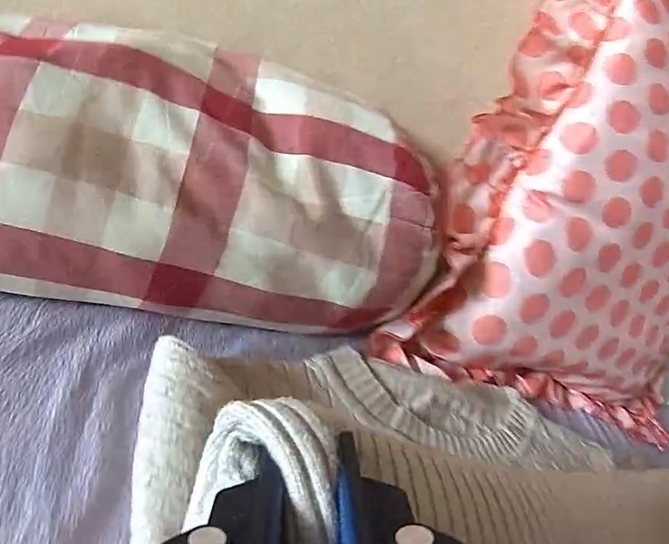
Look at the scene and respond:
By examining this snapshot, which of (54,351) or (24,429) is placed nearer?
(24,429)

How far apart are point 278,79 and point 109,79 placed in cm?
12.1

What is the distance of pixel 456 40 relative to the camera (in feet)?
1.225

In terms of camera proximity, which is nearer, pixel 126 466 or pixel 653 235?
pixel 126 466

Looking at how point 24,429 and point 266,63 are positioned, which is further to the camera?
point 266,63

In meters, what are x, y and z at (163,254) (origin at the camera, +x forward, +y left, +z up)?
(0.256, 0.096, 0.011)

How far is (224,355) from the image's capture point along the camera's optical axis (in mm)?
304

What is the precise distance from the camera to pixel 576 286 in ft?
1.225

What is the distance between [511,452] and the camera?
1.162 ft

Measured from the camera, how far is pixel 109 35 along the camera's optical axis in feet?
0.842

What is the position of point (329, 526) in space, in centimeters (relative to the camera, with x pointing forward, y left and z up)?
(9.3, 0.1, -5.5)

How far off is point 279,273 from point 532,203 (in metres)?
0.214

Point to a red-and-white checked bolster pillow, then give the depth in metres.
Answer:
[129, 168], 0.239 metres

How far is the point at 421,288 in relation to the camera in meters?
0.348

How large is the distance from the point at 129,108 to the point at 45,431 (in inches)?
7.10

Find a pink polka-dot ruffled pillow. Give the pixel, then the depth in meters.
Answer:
(615,198), 0.344 meters

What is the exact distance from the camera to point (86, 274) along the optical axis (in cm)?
24.6

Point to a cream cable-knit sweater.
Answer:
[468, 438]

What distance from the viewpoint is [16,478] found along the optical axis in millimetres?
168

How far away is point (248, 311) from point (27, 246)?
5.71 inches
